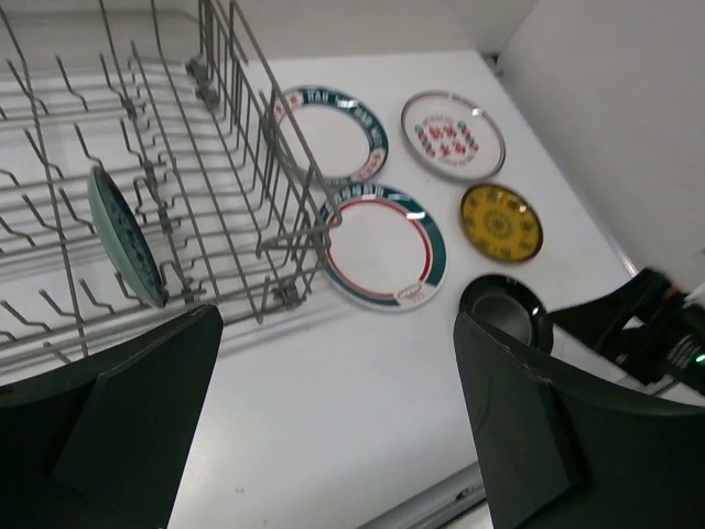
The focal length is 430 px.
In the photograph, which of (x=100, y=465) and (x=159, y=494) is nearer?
(x=100, y=465)

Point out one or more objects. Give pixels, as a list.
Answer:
- pale teal plate (122, 238)

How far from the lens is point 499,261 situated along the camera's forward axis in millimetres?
674

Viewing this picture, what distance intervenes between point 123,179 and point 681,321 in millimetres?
626

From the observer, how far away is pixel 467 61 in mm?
893

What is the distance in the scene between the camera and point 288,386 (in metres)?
0.503

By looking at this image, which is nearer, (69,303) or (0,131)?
(69,303)

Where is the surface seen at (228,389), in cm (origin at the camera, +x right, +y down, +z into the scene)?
(-13.9, 13.6, 48.3)

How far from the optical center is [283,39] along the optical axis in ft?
2.298

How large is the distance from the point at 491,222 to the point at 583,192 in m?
0.256

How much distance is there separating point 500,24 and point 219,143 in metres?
0.644

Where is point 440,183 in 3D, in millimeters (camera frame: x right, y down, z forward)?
(144, -140, 714)

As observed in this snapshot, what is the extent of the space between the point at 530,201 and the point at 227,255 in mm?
528

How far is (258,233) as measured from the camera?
1.875 ft

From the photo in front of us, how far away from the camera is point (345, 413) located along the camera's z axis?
0.507m

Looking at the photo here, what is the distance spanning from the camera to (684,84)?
669 mm

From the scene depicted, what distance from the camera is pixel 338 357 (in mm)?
535

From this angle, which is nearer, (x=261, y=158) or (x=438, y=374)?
(x=438, y=374)
